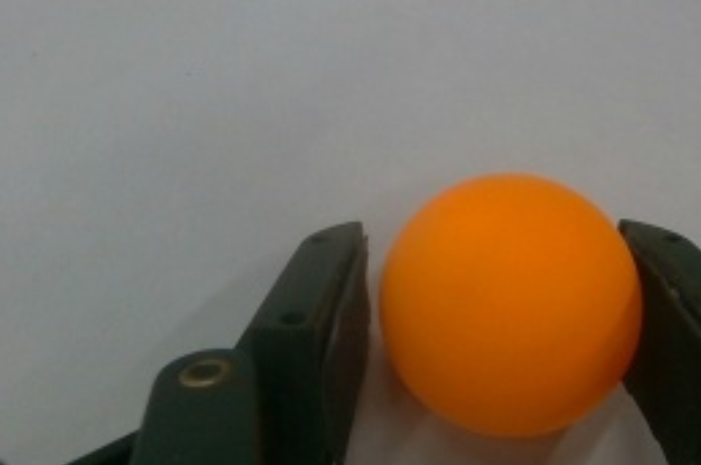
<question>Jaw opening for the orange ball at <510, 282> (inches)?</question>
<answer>1.3 in</answer>
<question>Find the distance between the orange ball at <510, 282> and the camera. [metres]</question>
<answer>0.071 m</answer>
